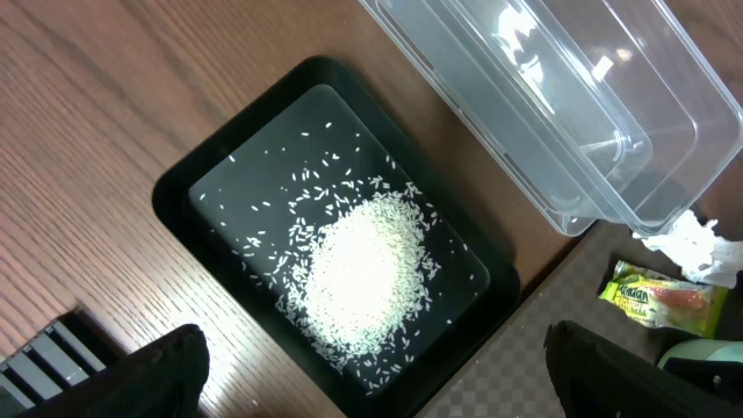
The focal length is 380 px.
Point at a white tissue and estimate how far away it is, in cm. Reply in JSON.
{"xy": [708, 257], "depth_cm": 38.4}
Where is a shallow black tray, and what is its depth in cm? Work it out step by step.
Position in the image: (236, 170)
Opposite edges: (232, 120), (461, 365)
Size in the image = √((461 − 232)² + (365 − 120)²) = 335 px
Real size ≈ 29.2 cm
Depth = focal length × real size ÷ size in the image = 380 × 29.2 ÷ 335 = 33.1 cm
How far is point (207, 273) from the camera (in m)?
0.32
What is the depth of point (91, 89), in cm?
31.2
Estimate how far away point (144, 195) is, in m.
0.32
